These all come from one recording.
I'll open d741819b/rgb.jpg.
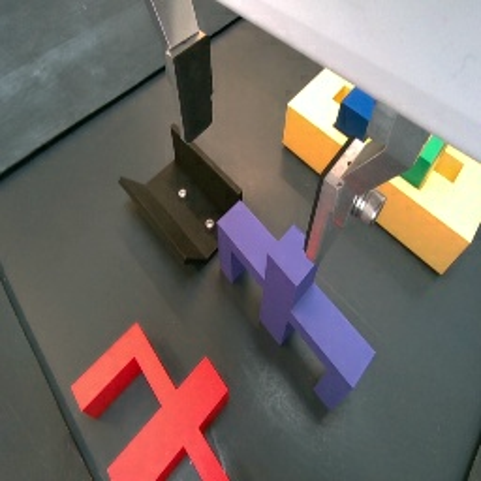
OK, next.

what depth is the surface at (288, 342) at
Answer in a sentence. That's 29.8 cm.
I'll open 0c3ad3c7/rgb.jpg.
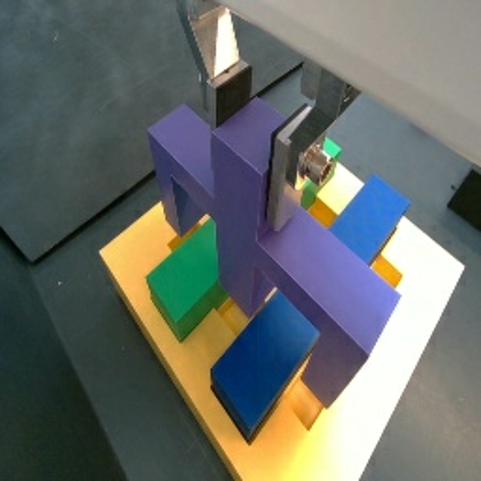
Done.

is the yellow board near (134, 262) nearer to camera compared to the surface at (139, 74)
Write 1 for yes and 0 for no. 1
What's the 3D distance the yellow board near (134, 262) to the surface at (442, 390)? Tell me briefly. Close to 28.6 cm.
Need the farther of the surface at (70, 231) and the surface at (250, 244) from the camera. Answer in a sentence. The surface at (70, 231) lies farther out.
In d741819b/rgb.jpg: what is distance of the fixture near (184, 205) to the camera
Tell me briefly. Around 36.6 cm.
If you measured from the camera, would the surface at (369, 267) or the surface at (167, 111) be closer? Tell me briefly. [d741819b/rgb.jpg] Should be the surface at (369, 267).
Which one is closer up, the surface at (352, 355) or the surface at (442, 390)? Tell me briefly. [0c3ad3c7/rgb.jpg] The surface at (352, 355), it seems.
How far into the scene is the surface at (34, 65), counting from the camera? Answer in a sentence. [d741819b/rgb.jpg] It's about 40.6 cm away.
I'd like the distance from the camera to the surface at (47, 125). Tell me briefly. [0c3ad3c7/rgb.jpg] 30.3 cm or so.
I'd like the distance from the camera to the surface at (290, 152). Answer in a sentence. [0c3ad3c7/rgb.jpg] It's about 11.0 cm away.
